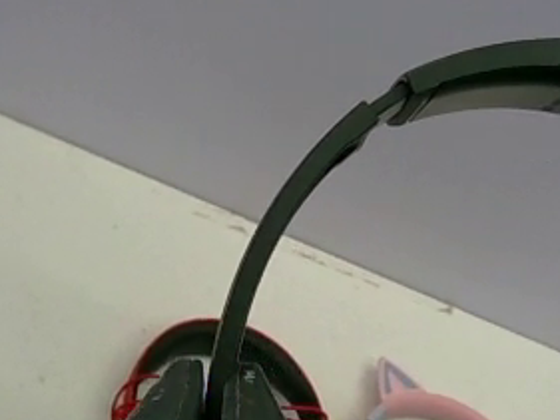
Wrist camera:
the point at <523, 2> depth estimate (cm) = 58.2
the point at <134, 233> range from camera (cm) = 71.6
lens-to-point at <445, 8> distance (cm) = 59.6
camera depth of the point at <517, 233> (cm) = 73.0
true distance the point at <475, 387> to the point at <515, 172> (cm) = 21.9
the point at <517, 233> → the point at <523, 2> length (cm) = 23.0
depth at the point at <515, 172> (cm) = 68.3
